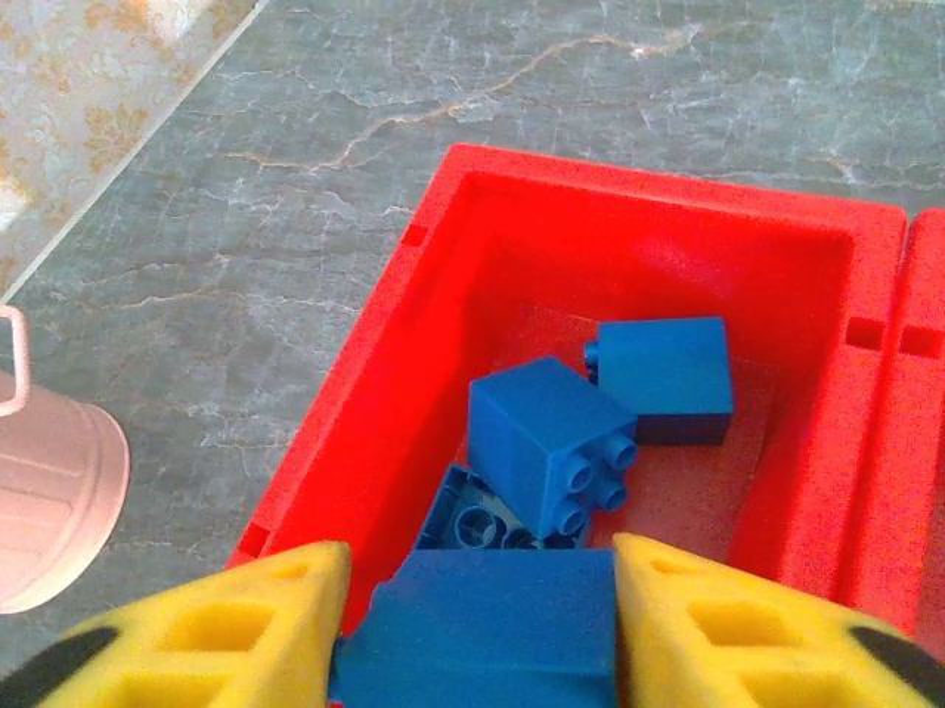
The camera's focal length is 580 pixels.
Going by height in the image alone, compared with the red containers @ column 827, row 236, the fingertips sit lower.
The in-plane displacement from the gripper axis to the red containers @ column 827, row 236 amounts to 81 mm to the right and 38 mm up.
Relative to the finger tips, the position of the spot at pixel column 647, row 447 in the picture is higher.
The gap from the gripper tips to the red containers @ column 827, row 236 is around 110 mm.
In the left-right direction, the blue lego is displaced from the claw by 1 mm to the right.
